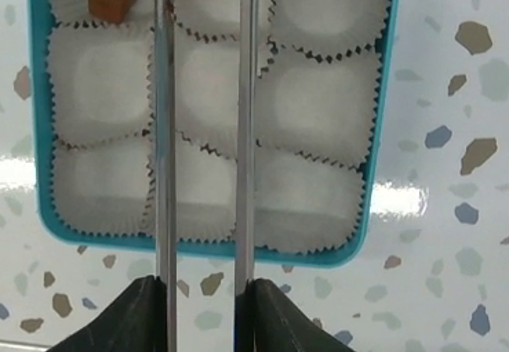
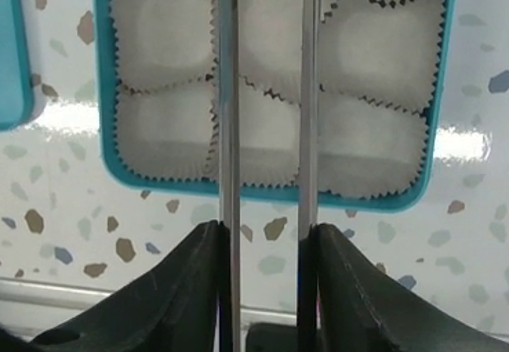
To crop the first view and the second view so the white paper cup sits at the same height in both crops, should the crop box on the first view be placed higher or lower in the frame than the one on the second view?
lower

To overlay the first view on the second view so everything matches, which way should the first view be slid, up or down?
up

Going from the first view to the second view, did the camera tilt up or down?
down

